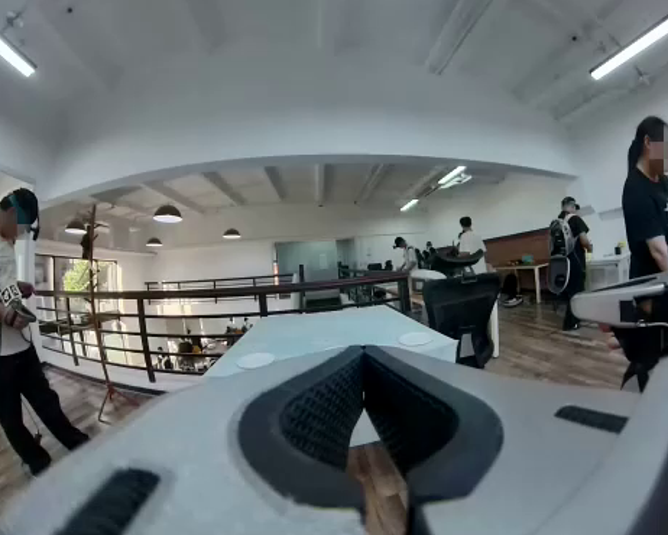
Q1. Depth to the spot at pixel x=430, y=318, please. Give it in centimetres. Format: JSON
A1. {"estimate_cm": 126.0}

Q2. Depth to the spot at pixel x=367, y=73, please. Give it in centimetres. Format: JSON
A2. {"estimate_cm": 186.0}

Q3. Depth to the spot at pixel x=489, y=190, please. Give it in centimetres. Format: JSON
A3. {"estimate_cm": 429.9}

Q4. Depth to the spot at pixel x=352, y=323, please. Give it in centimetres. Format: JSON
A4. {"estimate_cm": 136.8}

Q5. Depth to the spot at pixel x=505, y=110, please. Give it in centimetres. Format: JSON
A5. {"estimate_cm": 196.8}

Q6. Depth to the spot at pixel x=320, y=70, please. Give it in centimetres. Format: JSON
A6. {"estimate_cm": 182.6}

